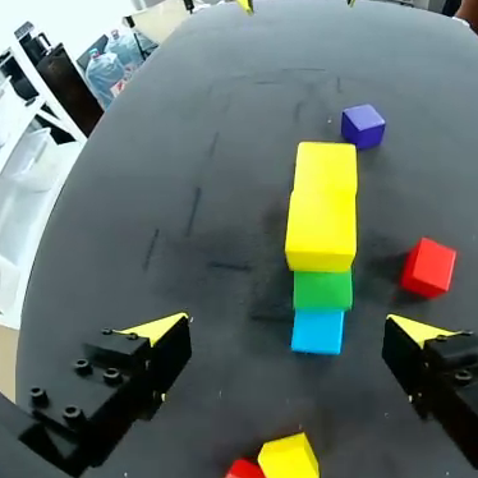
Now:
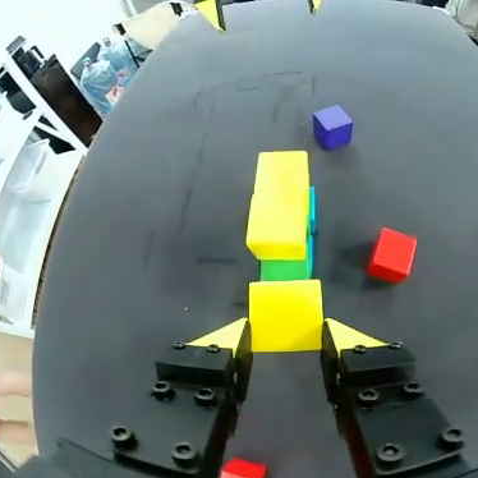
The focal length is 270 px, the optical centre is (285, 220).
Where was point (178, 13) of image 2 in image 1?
[189, 8]
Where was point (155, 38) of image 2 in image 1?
[164, 32]
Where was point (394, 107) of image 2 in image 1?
[422, 113]
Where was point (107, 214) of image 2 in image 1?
[106, 207]
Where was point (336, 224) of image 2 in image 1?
[368, 232]
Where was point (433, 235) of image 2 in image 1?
[466, 249]
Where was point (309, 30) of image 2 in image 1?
[334, 29]
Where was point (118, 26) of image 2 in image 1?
[127, 18]
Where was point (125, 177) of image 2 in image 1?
[128, 168]
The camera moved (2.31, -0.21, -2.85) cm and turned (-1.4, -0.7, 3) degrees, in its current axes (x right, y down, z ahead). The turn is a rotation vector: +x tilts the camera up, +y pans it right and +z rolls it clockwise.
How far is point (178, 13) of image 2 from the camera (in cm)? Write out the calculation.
Match in image 1: (189, 8)
Lens distortion: too large to triangulate
Depth ≈ 104.0 cm
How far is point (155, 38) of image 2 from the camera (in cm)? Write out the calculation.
Match in image 1: (164, 32)
Lens distortion: too large to triangulate
Depth ≈ 118.4 cm
